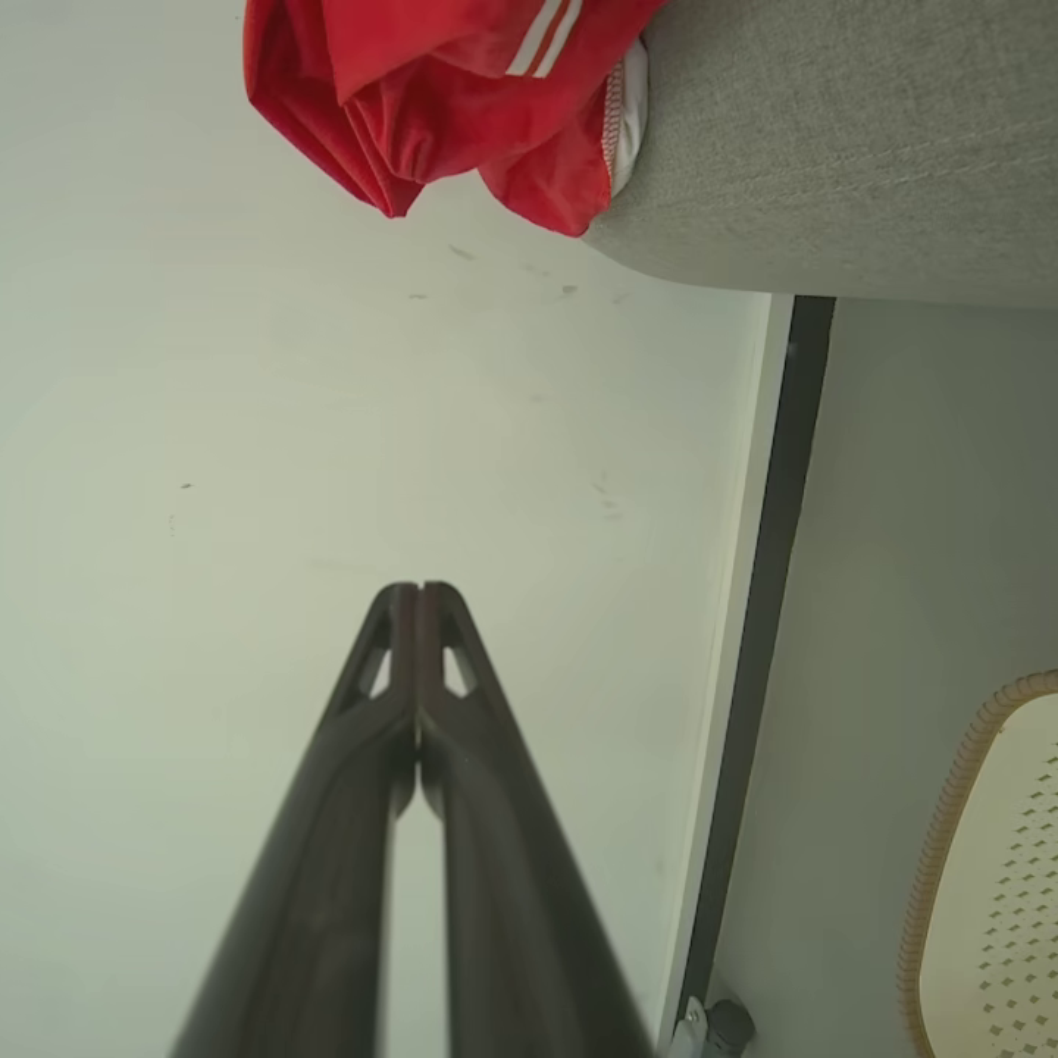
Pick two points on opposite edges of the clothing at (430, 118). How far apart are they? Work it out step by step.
Real size ≈ 13.0 cm
Edges: (265, 118), (603, 118)
Size in pixels = 603 - 265 = 338 px
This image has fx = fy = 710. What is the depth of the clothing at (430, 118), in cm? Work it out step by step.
Distance = focal length * real size / size in pixels = 710 * 13.0 / 338 = 27.3 cm
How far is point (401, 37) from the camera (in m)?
0.208
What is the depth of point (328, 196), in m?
0.548
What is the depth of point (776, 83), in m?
0.200
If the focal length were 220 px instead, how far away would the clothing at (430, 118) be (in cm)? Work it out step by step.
Distance = focal length * real size / size in pixels = 220 * 13.0 / 338 = 8.5 cm
